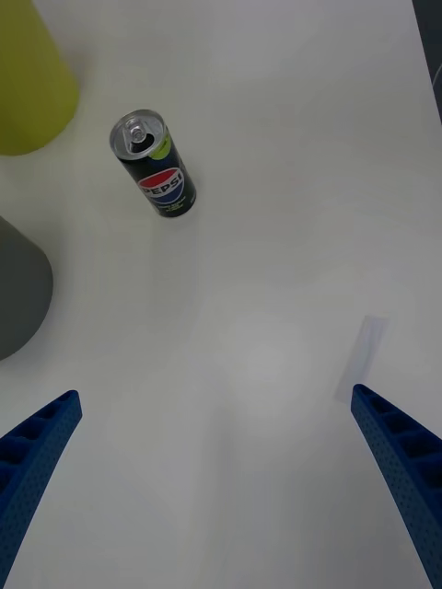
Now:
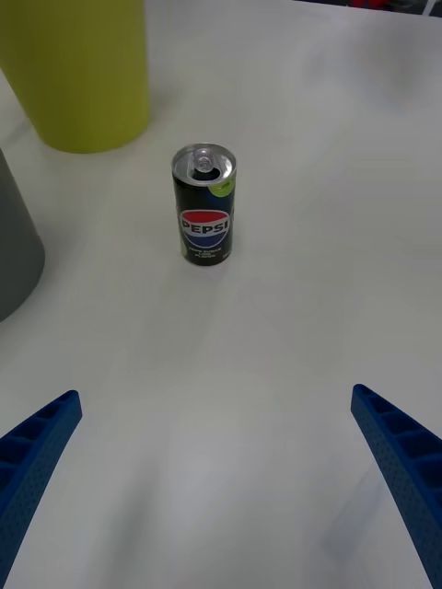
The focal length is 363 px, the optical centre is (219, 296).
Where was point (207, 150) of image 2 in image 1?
[135, 119]
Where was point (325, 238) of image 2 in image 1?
[275, 147]
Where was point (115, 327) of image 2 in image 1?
[127, 295]
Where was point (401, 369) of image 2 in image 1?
[369, 244]
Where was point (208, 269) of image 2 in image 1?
[182, 217]
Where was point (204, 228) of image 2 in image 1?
[163, 188]
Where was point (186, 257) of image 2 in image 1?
[160, 214]
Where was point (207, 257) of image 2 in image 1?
[177, 208]
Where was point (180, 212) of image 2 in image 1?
[137, 182]
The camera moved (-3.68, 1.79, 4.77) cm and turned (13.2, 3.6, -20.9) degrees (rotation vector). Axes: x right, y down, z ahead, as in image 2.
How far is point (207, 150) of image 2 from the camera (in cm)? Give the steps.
Match in image 1: (135, 119)
Lens distortion: small
With the camera's turn undone = (135, 119) rotated by (-13.2, -3.6, 20.9) degrees = (169, 190)
Disparity in y = 190 - 150 = 40 px
Pixels from centre = 190 - 296 = -106 px
Depth = (focal length * move down - pixels from centre * move ahead) / disparity = (363 * 1.79 - (-106) * 4.77) / 40 = (649.77 - (-505.62)) / 40 = 1155.39 / 40 = 28.9 cm
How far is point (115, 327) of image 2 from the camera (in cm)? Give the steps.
Match in image 1: (127, 295)
Lens distortion: small
With the camera's turn undone = (127, 295) rotated by (-13.2, -3.6, 20.9) degrees = (92, 340)
Disparity in x = 92 - 115 = -23 px
Pixels from centre = 92 - 219 = -127 px
Depth = (focal length * move right - pixels from centre * move ahead) / disparity = (363 * (-3.68) - (-127) * 4.77) / (-23) = (-1335.84 - (-605.79)) / (-23) = -730.05 / (-23) = 31.7 cm
